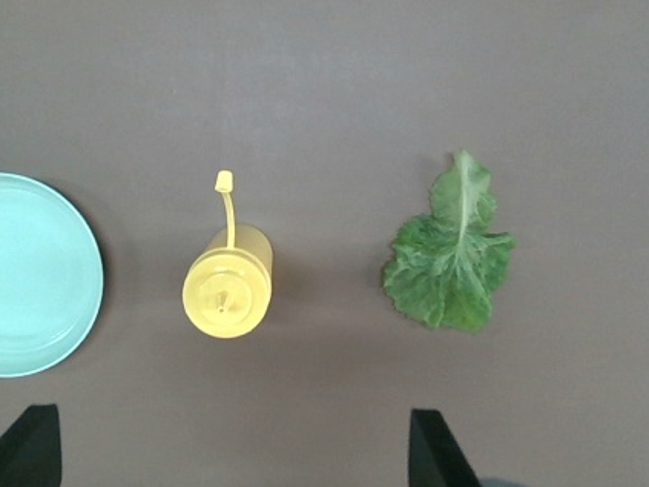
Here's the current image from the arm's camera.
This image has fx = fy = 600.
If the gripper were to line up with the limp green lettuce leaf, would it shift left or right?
right
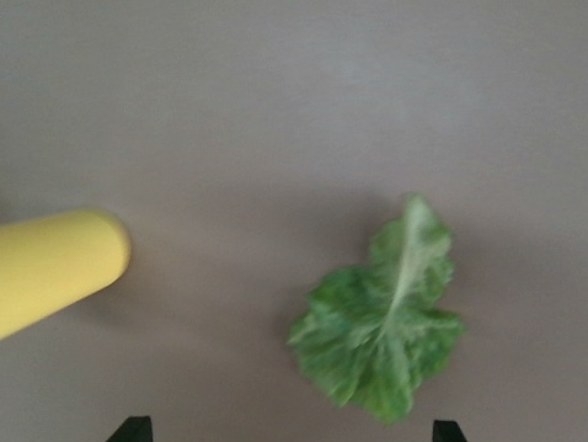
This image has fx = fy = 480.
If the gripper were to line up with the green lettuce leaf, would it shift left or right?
right
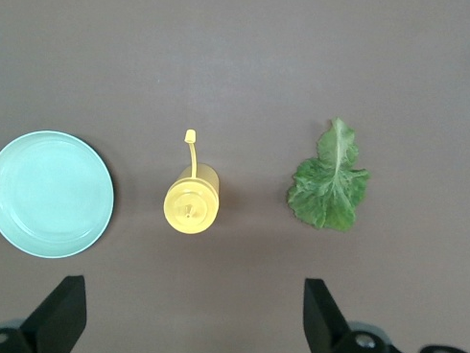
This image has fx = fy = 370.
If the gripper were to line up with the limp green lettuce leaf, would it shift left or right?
right
